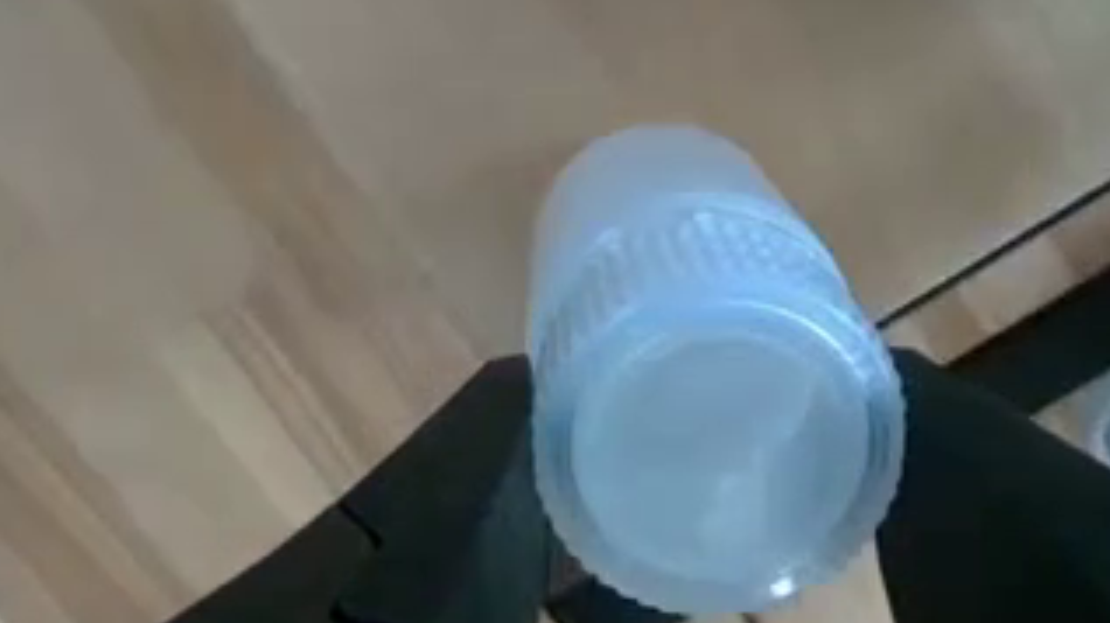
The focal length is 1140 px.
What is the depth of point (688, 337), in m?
0.086
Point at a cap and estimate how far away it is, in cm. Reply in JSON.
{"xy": [579, 467], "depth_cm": 8.8}
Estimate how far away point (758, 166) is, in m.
0.155
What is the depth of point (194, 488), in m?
0.320
